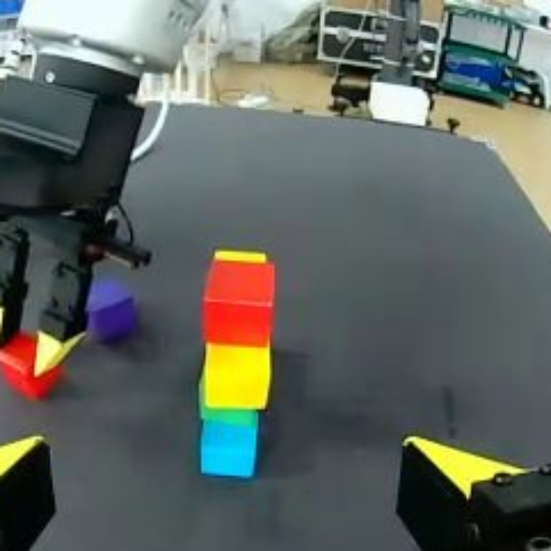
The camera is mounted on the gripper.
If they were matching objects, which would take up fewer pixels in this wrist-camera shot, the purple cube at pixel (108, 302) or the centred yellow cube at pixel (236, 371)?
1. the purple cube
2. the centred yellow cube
1
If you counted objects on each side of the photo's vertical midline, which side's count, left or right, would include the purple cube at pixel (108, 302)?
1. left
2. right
1
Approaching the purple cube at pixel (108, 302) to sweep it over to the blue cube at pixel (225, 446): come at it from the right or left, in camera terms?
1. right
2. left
2
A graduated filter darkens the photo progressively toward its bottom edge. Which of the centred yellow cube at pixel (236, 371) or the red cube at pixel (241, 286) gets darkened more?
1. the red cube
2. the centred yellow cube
2
